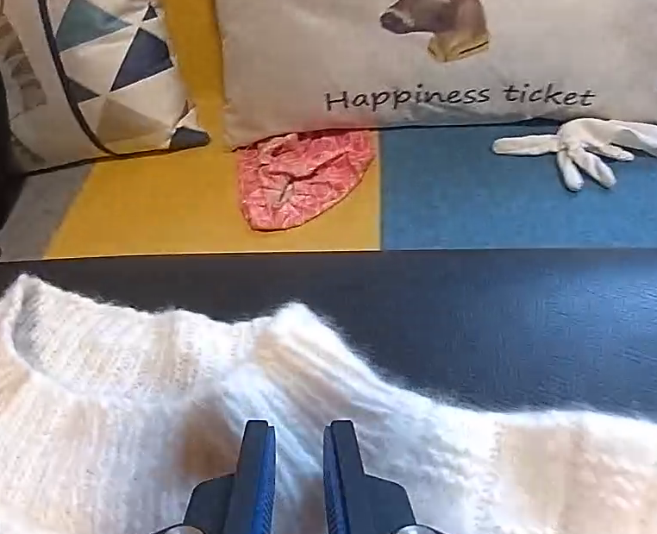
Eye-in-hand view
farther target (point 147,405, point 461,63): point 461,63
farther target (point 170,4, point 492,375): point 170,4
point 555,210 distance from viewpoint: 17.3 in
point 578,447 depth estimate: 4.3 in
point 547,338 depth (from camera): 5.8 in
